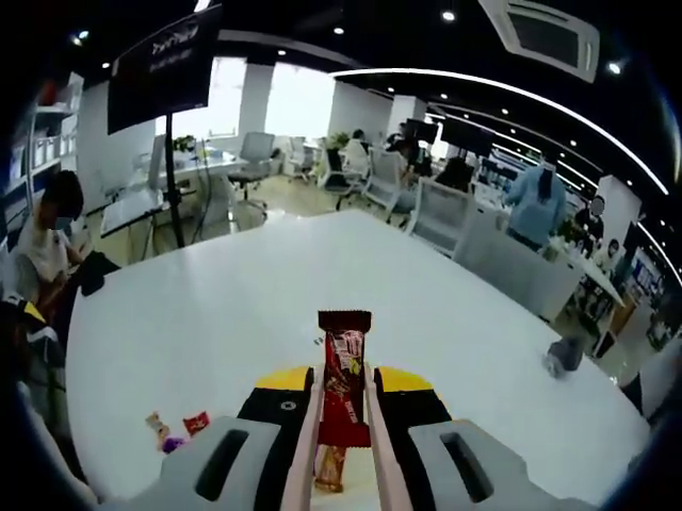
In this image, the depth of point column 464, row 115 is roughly 4746 millimetres.
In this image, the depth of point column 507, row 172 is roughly 4731 millimetres.
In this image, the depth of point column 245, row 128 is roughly 3797 millimetres.
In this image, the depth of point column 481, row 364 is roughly 391 millimetres.
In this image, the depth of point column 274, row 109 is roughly 3927 millimetres.
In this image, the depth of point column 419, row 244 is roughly 836 millimetres.
